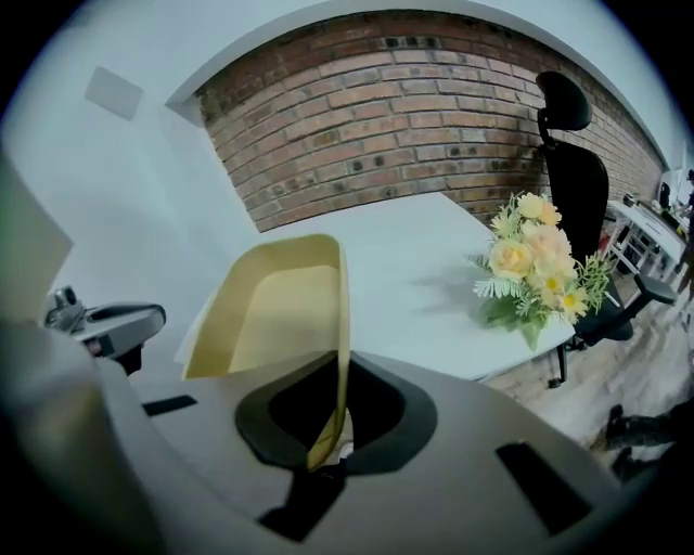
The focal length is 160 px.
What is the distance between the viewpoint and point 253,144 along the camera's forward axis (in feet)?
1.525

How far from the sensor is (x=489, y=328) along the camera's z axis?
6.97 inches

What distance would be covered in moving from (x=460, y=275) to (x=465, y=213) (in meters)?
0.273

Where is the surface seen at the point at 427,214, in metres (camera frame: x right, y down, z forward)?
(0.240, -0.181, 0.442)

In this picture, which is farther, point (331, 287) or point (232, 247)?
point (232, 247)

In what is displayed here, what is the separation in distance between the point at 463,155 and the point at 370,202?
407 mm

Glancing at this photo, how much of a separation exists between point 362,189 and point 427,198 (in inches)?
9.51

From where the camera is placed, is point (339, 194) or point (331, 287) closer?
point (331, 287)

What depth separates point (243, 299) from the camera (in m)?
0.160

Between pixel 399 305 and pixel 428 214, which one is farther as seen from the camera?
pixel 428 214

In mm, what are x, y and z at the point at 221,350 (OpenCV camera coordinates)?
(-125, 76, 132)

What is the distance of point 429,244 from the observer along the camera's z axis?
33.9 cm

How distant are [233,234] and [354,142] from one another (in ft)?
1.902

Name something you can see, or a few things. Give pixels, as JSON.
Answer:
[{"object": "thin wall", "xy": [338, 324]}]

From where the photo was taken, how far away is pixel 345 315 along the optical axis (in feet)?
0.366

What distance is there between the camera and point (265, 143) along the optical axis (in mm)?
467

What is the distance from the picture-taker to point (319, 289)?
0.165 m

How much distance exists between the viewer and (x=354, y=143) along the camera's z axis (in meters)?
0.472
